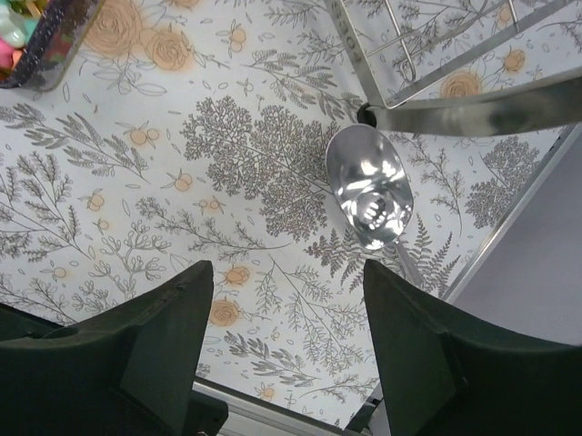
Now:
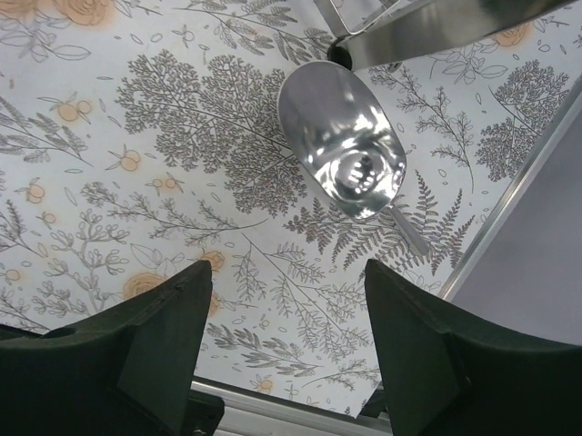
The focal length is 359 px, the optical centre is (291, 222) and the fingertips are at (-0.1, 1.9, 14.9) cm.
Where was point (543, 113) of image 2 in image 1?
[519, 177]
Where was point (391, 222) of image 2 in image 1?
[392, 254]
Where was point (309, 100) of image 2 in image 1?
[349, 146]
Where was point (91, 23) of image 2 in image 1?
[172, 68]
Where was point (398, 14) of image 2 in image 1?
[425, 104]
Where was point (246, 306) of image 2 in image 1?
[262, 318]
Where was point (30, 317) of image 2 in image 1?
[67, 313]
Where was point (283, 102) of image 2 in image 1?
[332, 144]
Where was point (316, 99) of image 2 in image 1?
[354, 146]
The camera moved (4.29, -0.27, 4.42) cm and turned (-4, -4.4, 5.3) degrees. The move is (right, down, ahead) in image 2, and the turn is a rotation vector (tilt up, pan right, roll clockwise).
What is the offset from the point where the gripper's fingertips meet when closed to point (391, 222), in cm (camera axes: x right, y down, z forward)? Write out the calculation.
In image 1: (392, 254)
Lens distortion: small
Corrected for the turn = (392, 254) rotated by (4, 4.4, -5.3) degrees = (424, 218)
Disparity in x = 424 - 391 = 33 px
Pixels from centre = 424 - 291 = 133 px
Depth = (focal length · move right - pixels from centre · move ahead) / disparity = (359 · 4.29 - 133 · 4.42) / 33 = (1540.11 - 587.86) / 33 = 952.25 / 33 = 28.9 cm
Right of the camera = (x - centre x) · depth / focal length = (391 - 291) · 28.9 / 359 = 8.1 cm
Down from the camera = (y - centre y) · depth / focal length = (222 - 222) · 28.9 / 359 = 0.0 cm
From the fingertips = (right, down, depth) - fingertips = (8.1, 0.0, 28.9) - (-0.1, 1.9, 14.9) = (8.2, -1.9, 14.0) cm
Between the fingers? no
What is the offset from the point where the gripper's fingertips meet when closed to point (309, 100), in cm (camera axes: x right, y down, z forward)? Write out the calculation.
In image 1: (349, 146)
Lens distortion: small
Corrected for the turn = (349, 146) rotated by (4, 4.4, -5.3) degrees = (370, 111)
Disparity in x = 370 - 309 = 61 px
Pixels from centre = 370 - 291 = 79 px
Depth = (focal length · move right - pixels from centre · move ahead) / disparity = (359 · 4.29 - 79 · 4.42) / 61 = (1540.11 - 349.18) / 61 = 1190.93 / 61 = 19.5 cm
Right of the camera = (x - centre x) · depth / focal length = (309 - 291) · 19.5 / 359 = 1.0 cm
Down from the camera = (y - centre y) · depth / focal length = (100 - 222) · 19.5 / 359 = -6.6 cm
From the fingertips = (right, down, depth) - fingertips = (1.0, -6.6, 19.5) - (-0.1, 1.9, 14.9) = (1.1, -8.5, 4.6) cm
Between the fingers? no
